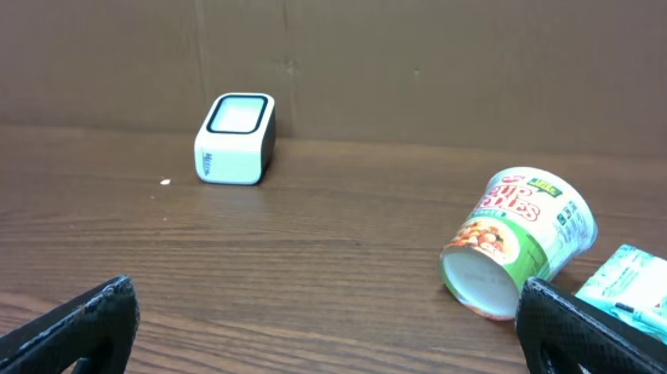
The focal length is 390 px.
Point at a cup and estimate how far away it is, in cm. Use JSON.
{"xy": [529, 228], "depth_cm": 29.8}
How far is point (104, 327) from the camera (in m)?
0.082
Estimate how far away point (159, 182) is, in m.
0.530
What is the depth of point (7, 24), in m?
0.672
